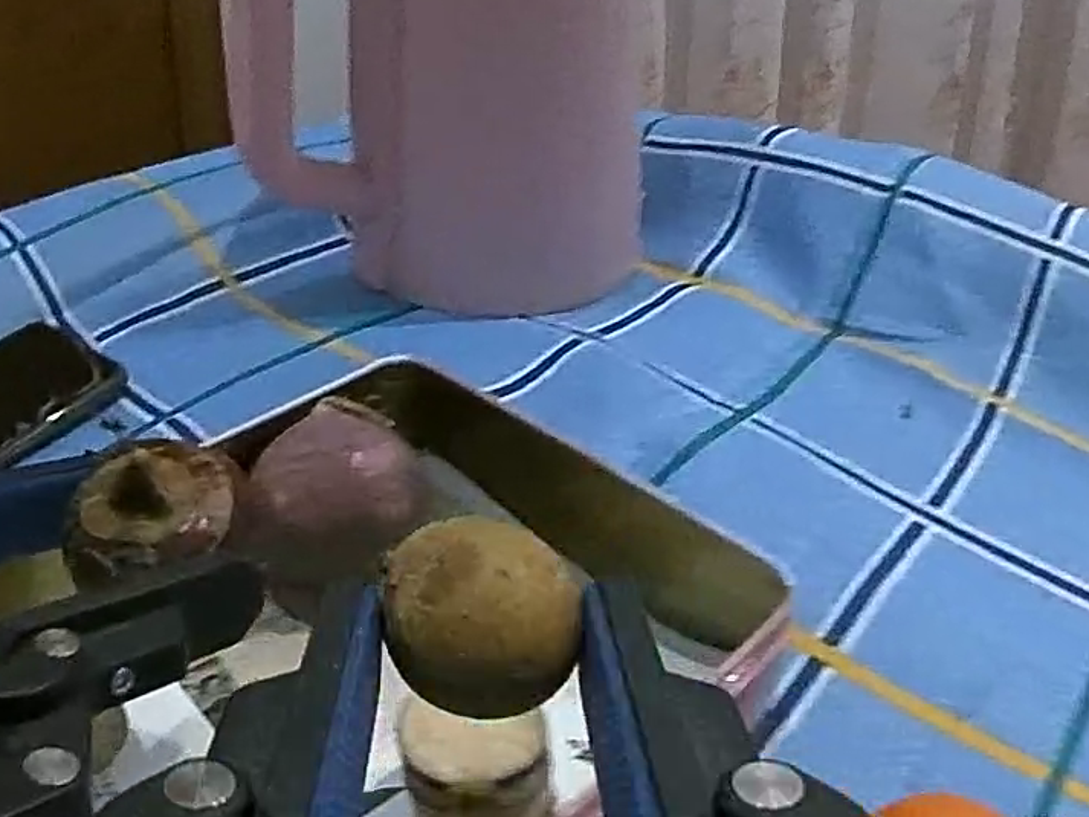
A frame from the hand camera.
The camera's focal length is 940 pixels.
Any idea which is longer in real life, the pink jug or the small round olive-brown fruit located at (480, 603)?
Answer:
The pink jug
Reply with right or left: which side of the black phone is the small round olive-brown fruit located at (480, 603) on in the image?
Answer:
Right
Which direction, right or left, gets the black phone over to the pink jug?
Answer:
Right
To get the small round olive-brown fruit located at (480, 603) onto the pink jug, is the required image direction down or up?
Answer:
Up
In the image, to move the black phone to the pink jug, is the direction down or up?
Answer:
Up
